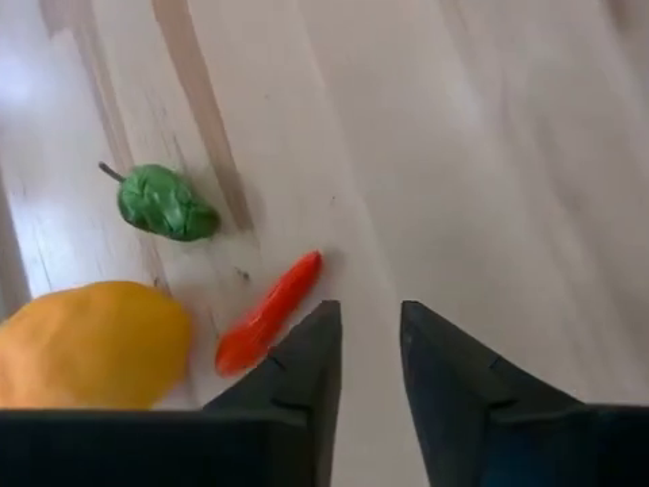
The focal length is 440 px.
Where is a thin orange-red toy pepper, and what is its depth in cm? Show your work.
Location: (267, 314)
Edge pixels: (218, 370), (322, 266)
Apparent size = sqrt((322 - 218)^2 + (370 - 266)^2) = 147 px
Real size ≈ 5.5 cm
Distance from the camera = focal length * real size / apparent size = 440 * 5.5 / 147 = 16.5 cm
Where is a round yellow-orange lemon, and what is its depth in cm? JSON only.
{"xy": [80, 346], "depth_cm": 12.9}
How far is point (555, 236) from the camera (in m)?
0.14
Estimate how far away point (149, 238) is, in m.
0.18
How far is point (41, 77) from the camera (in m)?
0.20
